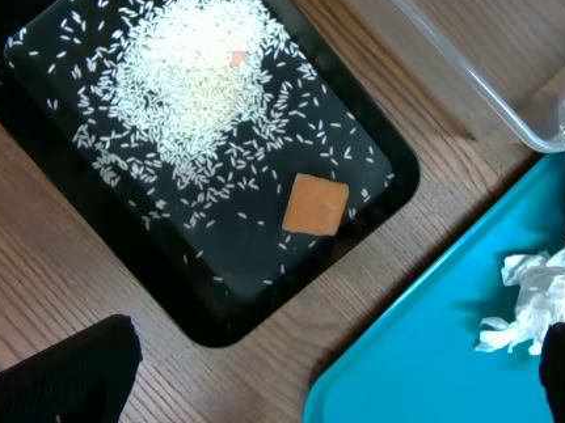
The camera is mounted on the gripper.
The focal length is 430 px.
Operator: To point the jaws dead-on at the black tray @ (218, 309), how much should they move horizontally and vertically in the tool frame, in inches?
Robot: left: 3 and down: 6
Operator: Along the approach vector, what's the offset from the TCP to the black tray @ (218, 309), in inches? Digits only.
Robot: 6
